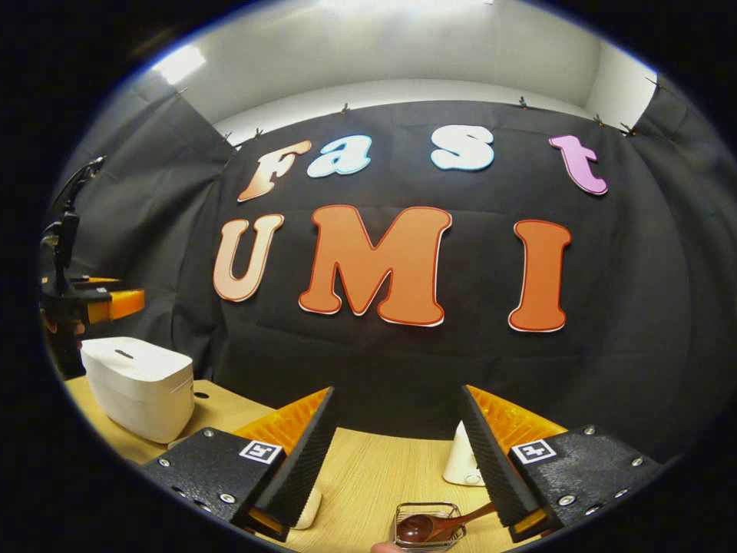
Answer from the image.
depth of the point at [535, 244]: 19.4 inches
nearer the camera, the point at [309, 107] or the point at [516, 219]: the point at [516, 219]
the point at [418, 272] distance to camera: 22.3 inches
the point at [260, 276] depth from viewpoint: 28.1 inches
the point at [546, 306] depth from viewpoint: 18.1 inches
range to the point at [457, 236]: 21.9 inches
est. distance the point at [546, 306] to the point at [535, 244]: 6.9 inches
